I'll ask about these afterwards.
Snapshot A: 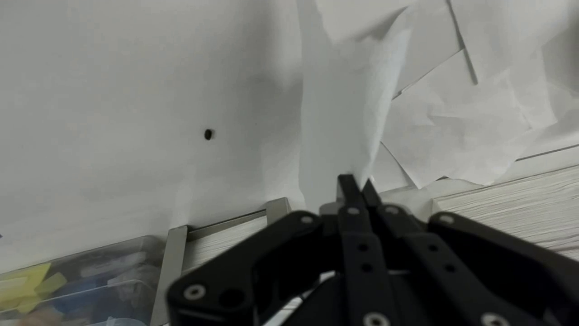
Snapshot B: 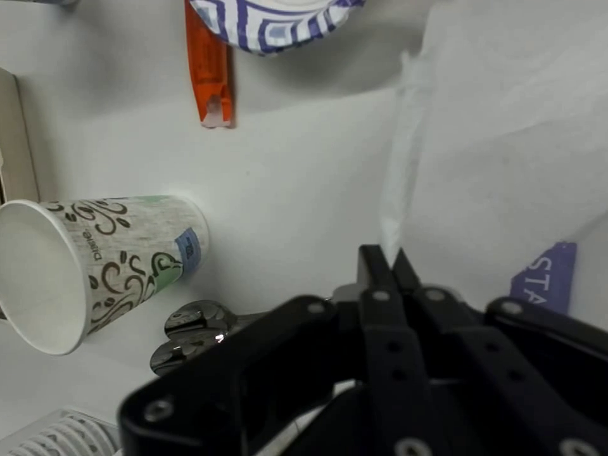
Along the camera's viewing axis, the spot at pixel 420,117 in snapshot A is 32 centimetres out.
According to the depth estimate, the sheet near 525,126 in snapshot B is 23 centimetres from the camera.
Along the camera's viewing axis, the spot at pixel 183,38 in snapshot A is 25 centimetres out.
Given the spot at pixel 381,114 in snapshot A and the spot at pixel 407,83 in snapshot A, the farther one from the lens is the spot at pixel 407,83 in snapshot A.
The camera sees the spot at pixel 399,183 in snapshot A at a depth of 37 centimetres.
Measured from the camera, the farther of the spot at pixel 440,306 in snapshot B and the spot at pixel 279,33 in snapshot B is the spot at pixel 279,33 in snapshot B.
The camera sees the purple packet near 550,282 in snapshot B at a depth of 24 centimetres.
